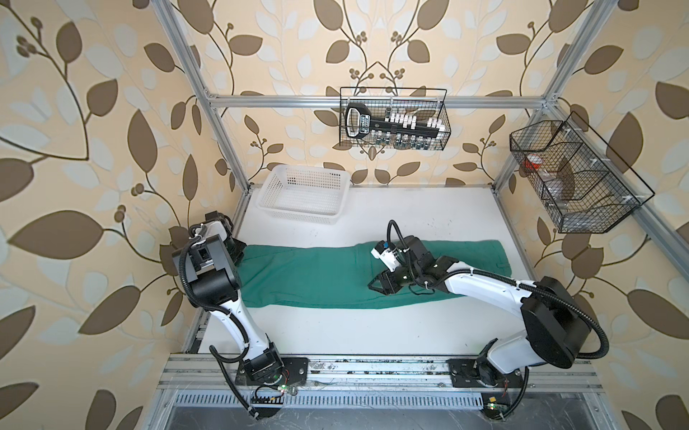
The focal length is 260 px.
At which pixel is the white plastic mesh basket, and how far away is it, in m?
(316, 195), 1.192 m
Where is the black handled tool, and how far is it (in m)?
(359, 124), 0.870 m
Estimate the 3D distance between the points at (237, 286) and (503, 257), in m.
0.871
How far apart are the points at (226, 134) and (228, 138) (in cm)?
2.1
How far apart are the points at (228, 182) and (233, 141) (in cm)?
18.0
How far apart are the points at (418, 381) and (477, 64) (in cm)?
98.3
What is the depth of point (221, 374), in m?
0.738
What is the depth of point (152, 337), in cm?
72.0
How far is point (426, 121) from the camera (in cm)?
83.4
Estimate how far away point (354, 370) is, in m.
0.767
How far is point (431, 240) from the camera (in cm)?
104.3
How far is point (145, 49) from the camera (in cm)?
69.2
